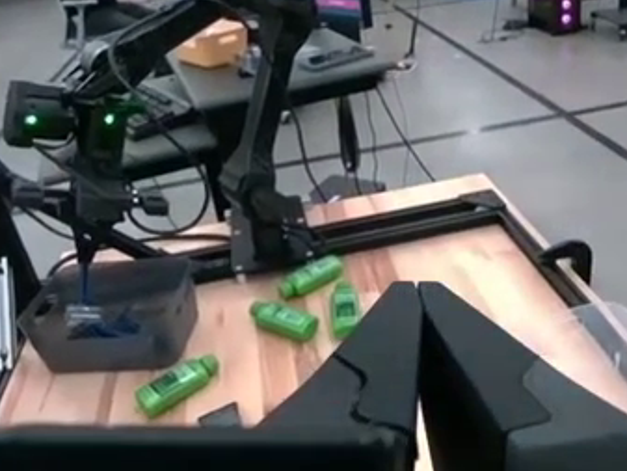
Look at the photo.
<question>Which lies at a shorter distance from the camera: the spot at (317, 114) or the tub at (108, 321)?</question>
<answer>the tub at (108, 321)</answer>
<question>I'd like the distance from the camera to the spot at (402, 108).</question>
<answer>4.08 m</answer>
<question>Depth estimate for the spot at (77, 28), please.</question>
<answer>4.78 m</answer>
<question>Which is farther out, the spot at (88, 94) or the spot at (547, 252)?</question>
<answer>the spot at (547, 252)</answer>
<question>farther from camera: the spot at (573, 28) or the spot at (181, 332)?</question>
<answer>the spot at (573, 28)</answer>
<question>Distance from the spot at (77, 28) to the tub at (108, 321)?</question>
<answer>4.60 m</answer>
